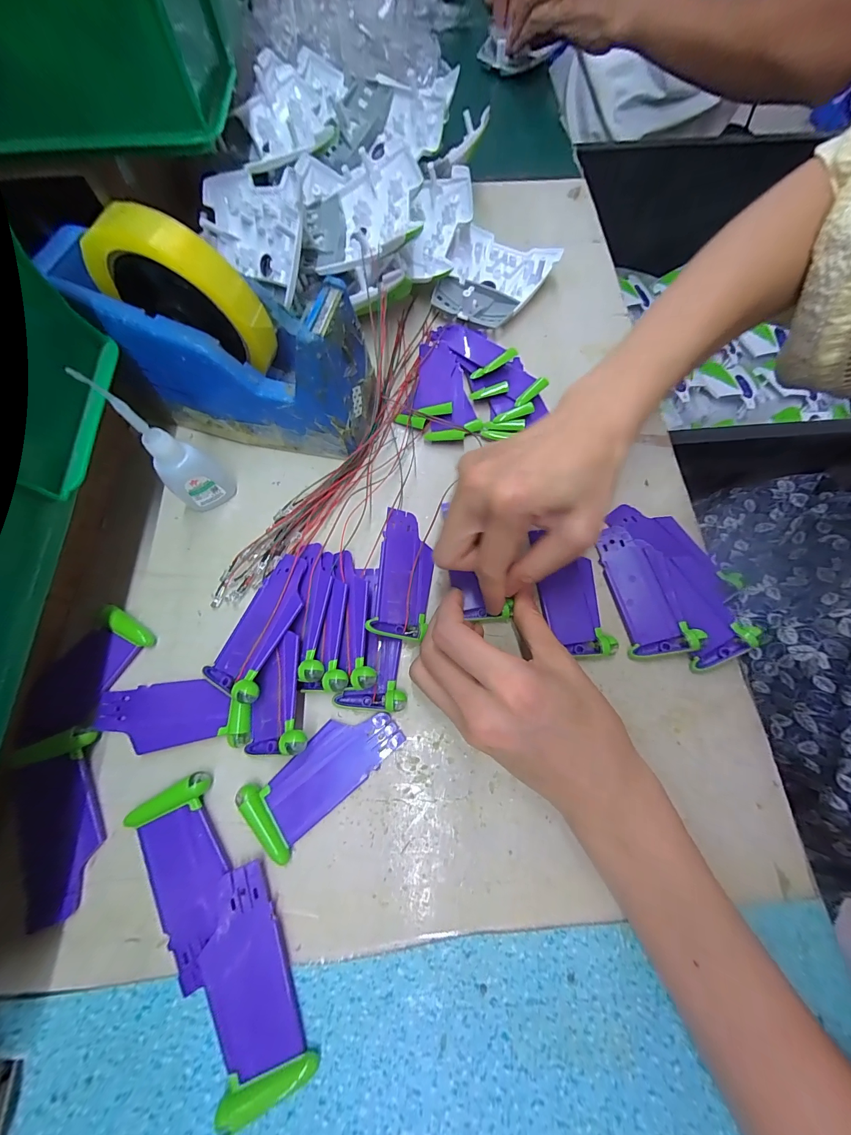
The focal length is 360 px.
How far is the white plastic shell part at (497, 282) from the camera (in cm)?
33.7
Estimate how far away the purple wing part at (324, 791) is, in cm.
20.8
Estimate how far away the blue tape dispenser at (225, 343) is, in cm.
24.1
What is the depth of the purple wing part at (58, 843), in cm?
19.7
